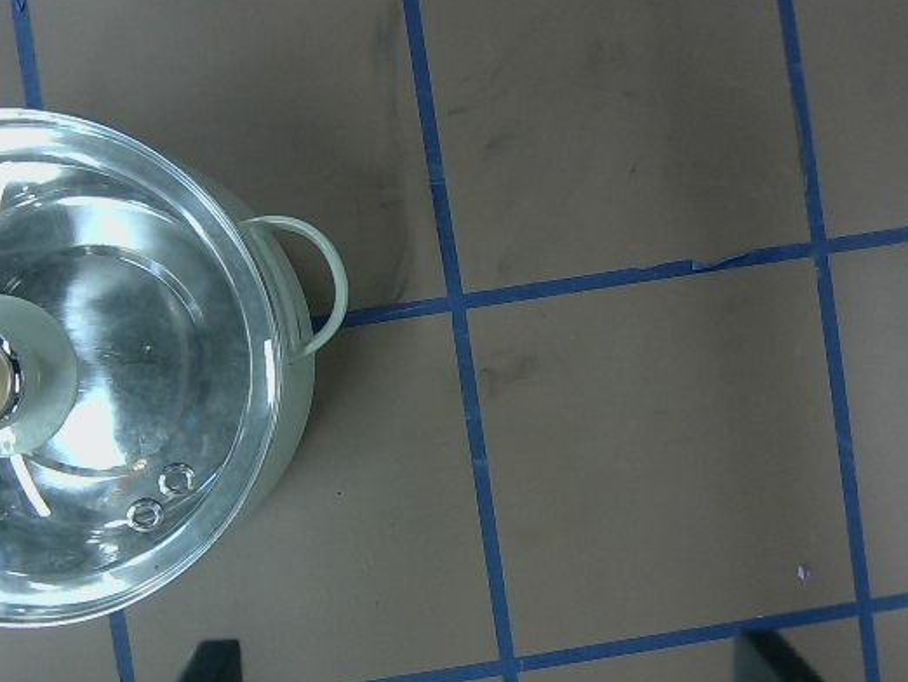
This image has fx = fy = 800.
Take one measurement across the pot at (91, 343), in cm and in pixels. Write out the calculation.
True size: about 22.4 cm
Edge pixels: (104, 127), (104, 611)
Apparent size = 611 - 127 = 484 px
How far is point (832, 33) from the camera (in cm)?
51.0
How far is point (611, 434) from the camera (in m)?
0.516
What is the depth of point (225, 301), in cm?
42.8
